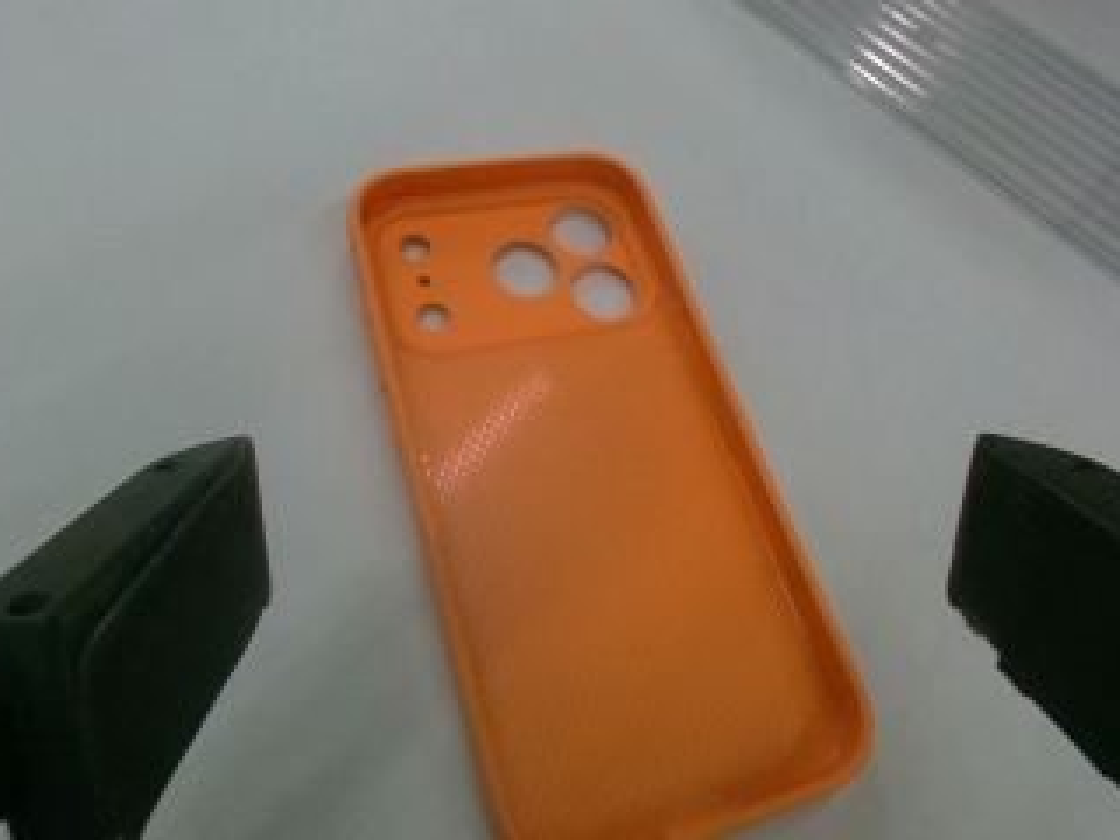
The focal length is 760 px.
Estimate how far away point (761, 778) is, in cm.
14.5
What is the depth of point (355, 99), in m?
0.213
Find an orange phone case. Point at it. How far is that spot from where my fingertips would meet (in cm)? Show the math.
Where the fingertips would meet: pixel (594, 470), depth ~ 11.4 cm
Orange phone case: pixel (659, 691), depth ~ 14.8 cm
Ahead = object depth - fingertip depth = 14.8 - 11.4 = 3.4 cm
Right of the fingertips ~ 1.6 cm
Down from the fingertips ~ 4.5 cm
Distance = sqrt(ahead**2 + right**2 + down**2) = sqrt(3.4**2 + 1.6**2 + 4.5**2) = 5.9 cm
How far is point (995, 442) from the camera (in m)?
0.076
